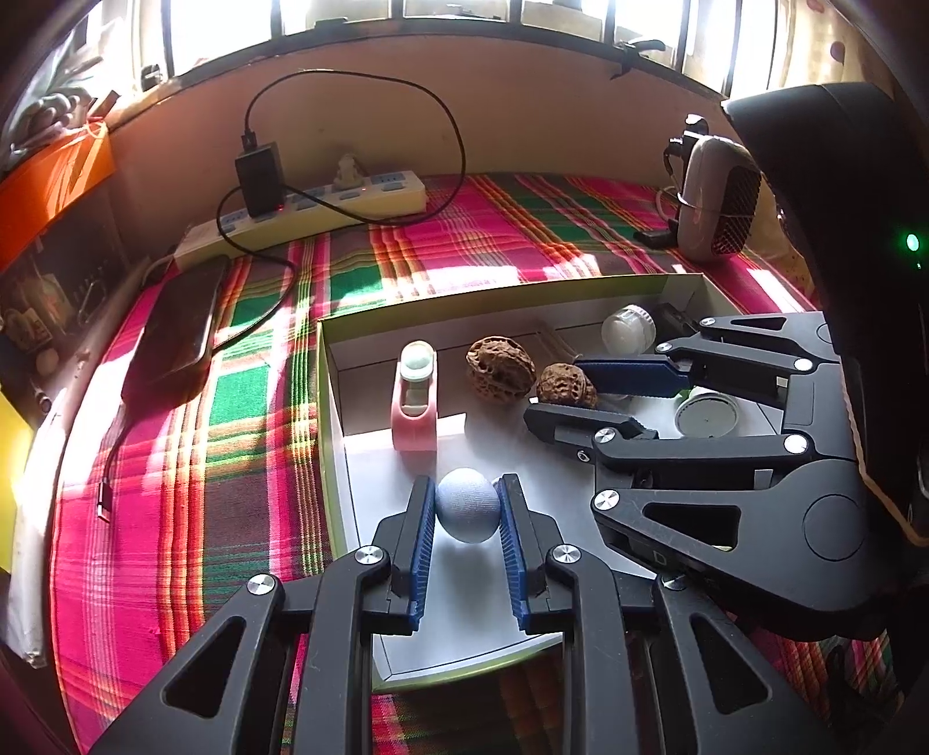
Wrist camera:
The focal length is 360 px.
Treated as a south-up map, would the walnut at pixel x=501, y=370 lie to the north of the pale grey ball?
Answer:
No.
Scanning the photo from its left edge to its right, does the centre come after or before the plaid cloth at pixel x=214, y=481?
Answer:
After.
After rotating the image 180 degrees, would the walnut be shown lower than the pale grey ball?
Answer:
Yes.
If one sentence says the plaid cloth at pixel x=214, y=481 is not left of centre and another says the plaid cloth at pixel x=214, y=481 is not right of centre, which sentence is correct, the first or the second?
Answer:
The second.
